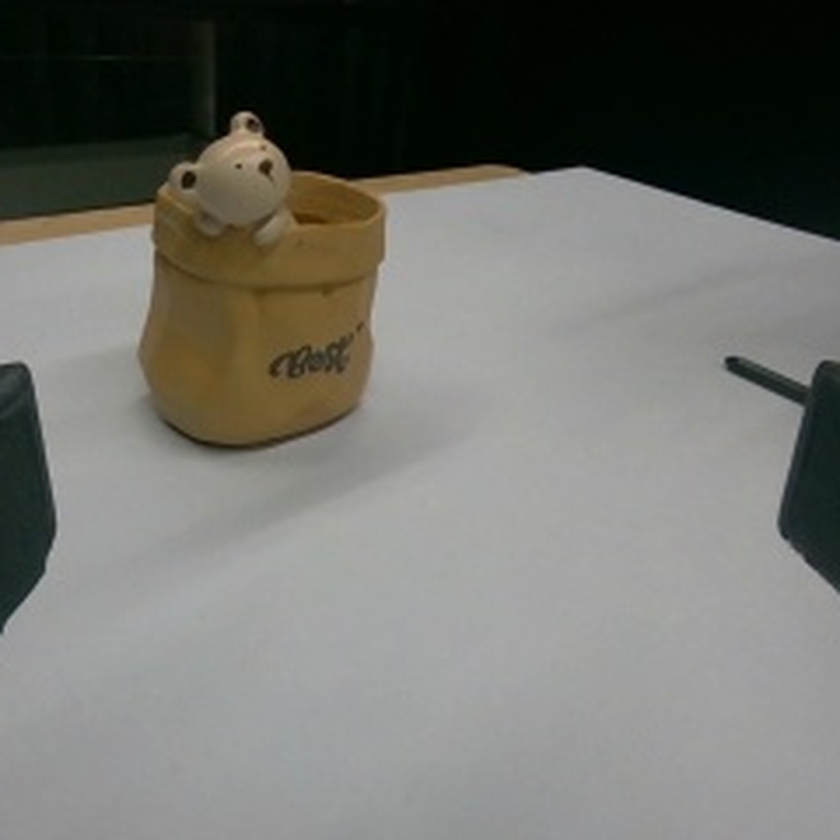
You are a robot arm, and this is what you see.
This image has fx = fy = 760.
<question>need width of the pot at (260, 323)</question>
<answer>about 7.3 centimetres</answer>
